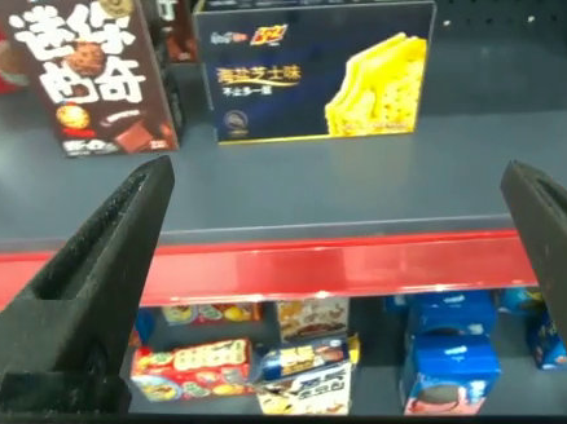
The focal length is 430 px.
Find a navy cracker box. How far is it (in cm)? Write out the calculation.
Location: (313, 56)
Edge pixels: (204, 69), (425, 61)
Apparent size = √((425 − 204)² + (69 − 61)²) = 221 px
Actual size ≈ 15.5 cm
Distance = focal length × actual size ÷ apparent size = 430 × 15.5 ÷ 221 = 30.2 cm
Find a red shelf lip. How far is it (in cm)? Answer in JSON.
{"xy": [357, 266], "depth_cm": 27.1}
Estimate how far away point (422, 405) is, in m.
0.527
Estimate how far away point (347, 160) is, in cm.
32.1
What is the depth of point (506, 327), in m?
0.654
